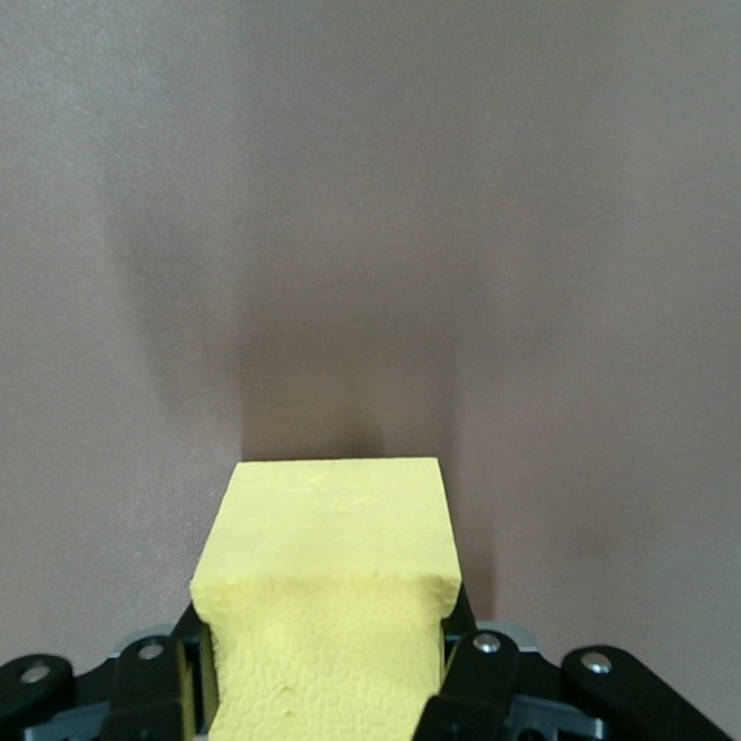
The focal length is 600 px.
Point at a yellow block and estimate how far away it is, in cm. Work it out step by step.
Pixel: (328, 578)
Endpoints: (193, 599), (454, 599)
Apparent size = 454 − 193 = 261 px
Real size ≈ 5.2 cm
Distance from the camera = focal length × real size ÷ apparent size = 600 × 5.2 ÷ 261 = 12.0 cm
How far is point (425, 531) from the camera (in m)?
0.133
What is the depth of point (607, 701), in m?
0.096
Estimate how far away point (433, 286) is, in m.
0.179
